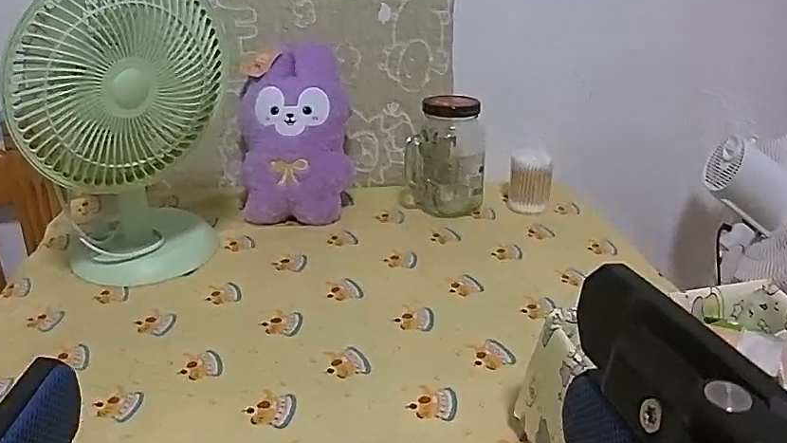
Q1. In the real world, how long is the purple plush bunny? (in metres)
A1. 0.231

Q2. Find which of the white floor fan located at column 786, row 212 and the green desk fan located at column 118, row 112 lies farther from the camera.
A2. white floor fan

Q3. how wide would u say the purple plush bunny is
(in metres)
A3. 0.130

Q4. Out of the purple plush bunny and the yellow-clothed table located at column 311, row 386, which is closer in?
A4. yellow-clothed table

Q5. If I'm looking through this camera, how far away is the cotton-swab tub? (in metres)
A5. 0.717

